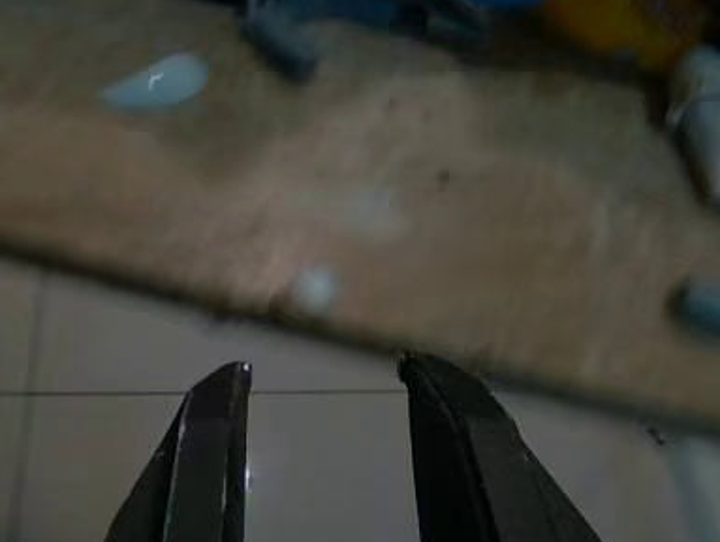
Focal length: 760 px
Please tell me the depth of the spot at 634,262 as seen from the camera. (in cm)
Somewhere near 25.0 cm.
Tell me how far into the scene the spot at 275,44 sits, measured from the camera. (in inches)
Estimated at 10.5 in.
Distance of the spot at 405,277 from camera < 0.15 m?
no
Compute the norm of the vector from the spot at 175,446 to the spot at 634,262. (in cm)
Around 19.7 cm.
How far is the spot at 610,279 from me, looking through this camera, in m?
Maybe 0.241 m.
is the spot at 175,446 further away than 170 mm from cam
no
